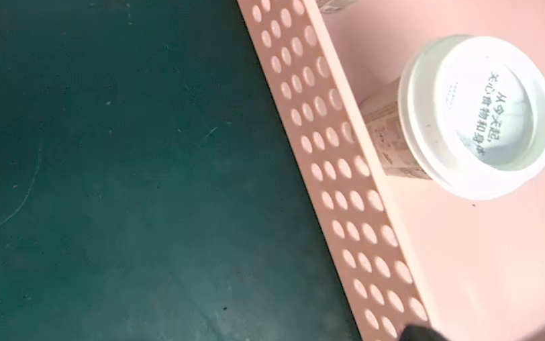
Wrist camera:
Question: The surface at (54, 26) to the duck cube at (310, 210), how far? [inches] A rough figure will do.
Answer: I can't tell, because I don't see any duck cube.

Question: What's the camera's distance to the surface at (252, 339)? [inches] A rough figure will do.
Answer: 10 inches

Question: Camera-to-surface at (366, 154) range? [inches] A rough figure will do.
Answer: 8 inches

